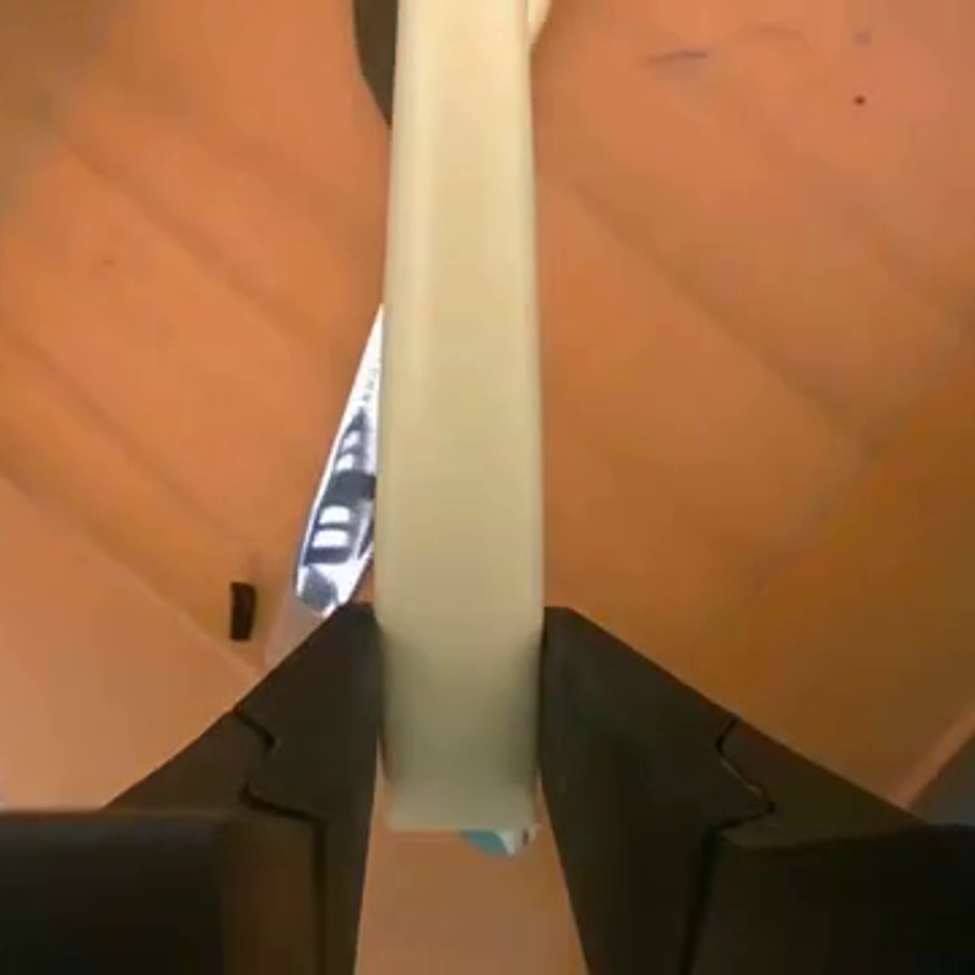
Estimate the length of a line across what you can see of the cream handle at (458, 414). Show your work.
Physical span ≈ 1.8 cm
Edges: (380, 414), (537, 414)
Span in pixels = 537 - 380 = 157 px
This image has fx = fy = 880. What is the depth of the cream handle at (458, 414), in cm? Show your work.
Distance from the camera = focal length · physical span / span in pixels = 880 · 1.8 / 157 = 10.1 cm
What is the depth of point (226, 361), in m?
0.18
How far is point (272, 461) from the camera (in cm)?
17.8
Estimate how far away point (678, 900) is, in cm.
6.5
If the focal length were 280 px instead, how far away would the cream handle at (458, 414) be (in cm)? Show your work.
Distance from the camera = focal length · physical span / span in pixels = 280 · 1.8 / 157 = 3.2 cm
